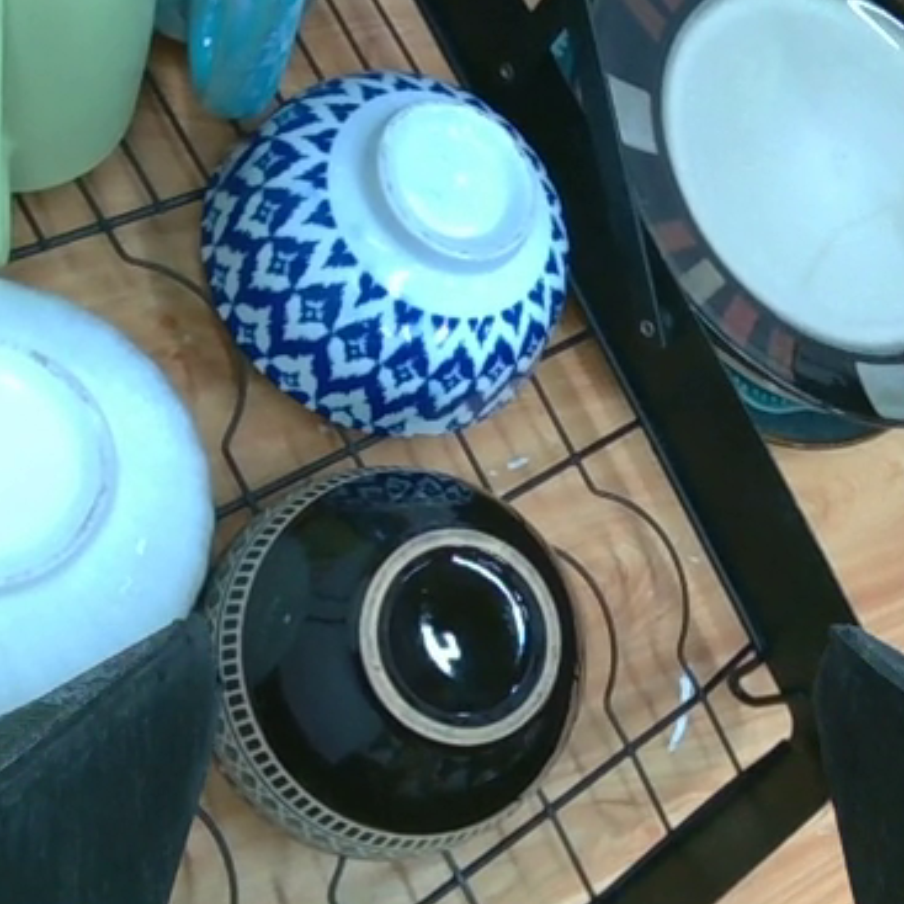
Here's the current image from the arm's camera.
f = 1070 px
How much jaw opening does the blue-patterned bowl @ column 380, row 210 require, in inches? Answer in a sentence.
The blue-patterned bowl @ column 380, row 210 has a width of 4.0 in.
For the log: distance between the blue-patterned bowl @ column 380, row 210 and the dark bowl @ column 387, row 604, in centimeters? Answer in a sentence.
The actual distance between the blue-patterned bowl @ column 380, row 210 and the dark bowl @ column 387, row 604 is close to 10.9 cm.
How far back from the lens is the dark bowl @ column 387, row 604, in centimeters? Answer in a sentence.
Along the camera's viewing axis, the dark bowl @ column 387, row 604 is 25.3 cm out.
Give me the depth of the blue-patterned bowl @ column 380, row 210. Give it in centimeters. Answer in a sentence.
From where the picture was taken, the blue-patterned bowl @ column 380, row 210 is about 28.6 cm away.
